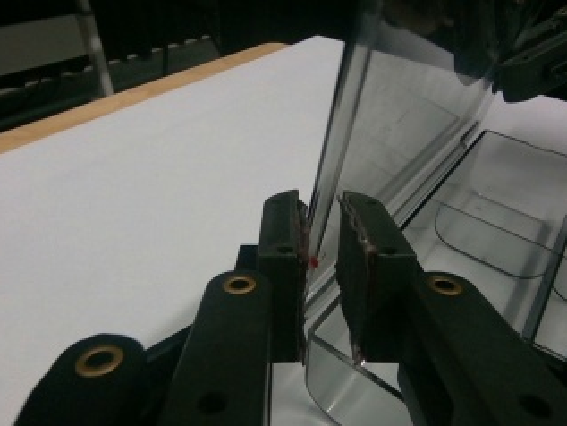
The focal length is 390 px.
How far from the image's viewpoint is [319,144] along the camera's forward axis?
1.000 ft

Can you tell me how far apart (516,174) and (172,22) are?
2.129 meters

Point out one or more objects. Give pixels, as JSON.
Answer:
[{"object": "raised lid", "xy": [406, 115]}]

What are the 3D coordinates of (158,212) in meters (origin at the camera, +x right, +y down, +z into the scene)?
(-0.077, -0.001, 0.238)

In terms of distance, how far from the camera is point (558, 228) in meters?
0.227

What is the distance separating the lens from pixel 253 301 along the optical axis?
0.067 metres

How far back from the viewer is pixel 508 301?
0.187m

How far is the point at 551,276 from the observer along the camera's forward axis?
0.574 ft

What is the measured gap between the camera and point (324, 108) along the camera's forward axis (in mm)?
356

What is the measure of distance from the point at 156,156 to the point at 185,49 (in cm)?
197.8

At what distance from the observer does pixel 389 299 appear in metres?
0.075

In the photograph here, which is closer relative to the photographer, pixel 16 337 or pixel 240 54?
pixel 16 337

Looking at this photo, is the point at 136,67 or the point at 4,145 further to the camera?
the point at 136,67

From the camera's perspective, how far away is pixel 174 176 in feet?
0.879

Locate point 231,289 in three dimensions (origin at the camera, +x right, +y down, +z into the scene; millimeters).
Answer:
(-9, 14, 71)

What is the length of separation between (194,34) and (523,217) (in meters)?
2.160

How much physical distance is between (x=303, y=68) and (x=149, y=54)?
1875 millimetres

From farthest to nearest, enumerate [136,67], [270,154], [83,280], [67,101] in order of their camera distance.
[136,67] → [67,101] → [270,154] → [83,280]
